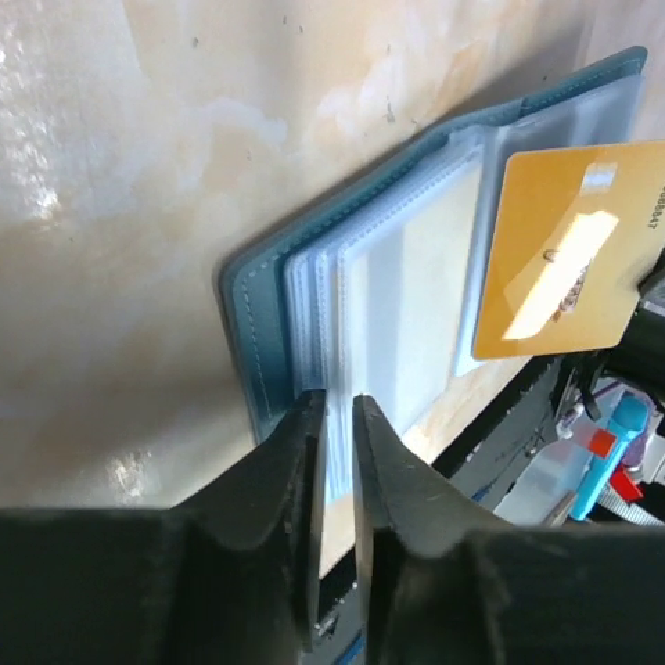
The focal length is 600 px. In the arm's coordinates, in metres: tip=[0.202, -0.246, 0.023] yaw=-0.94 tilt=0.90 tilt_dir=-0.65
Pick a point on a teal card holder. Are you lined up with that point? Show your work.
Teal card holder: at (263, 312)
Spot straight below the gripper: (330, 408)
Error right in the image ≈ -0.015 m
Error up in the image ≈ 0.034 m
Image right, in the arm's axes = (cos(yaw), sin(yaw)) = (cos(-0.94), sin(-0.94)) = (0.590, -0.808)
Image up, in the arm's axes = (-sin(yaw), cos(yaw)) = (0.808, 0.590)
Move = error right * image right + error up * image up = -0.015 * (0.590, -0.808) + 0.034 * (0.808, 0.590) = (0.019, 0.032) m
Goal = tip + move = (0.202, -0.246) + (0.019, 0.032) = (0.221, -0.214) m
Length of the move = sqrt(0.019^2 + 0.032^2) = 0.037 m
Lined up (within 0.02 m)? 0.037 >= 0.02, so no
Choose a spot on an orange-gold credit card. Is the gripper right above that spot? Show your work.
Orange-gold credit card: at (570, 251)
Spot straight below the gripper: (330, 408)
Error right in the image ≈ 0.083 m
Error up in the image ≈ 0.017 m
Image right, in the arm's axes = (cos(yaw), sin(yaw)) = (cos(-0.94), sin(-0.94)) = (0.590, -0.808)
Image up, in the arm's axes = (-sin(yaw), cos(yaw)) = (0.808, 0.590)
Move = error right * image right + error up * image up = 0.083 * (0.590, -0.808) + 0.017 * (0.808, 0.590) = (0.063, -0.057) m
Goal = tip + move = (0.202, -0.246) + (0.063, -0.057) = (0.265, -0.303) m
Length of the move = sqrt(0.063^2 + (-0.057)^2) = 0.085 m
Lined up (within 0.02 m)? 0.085 >= 0.02, so no
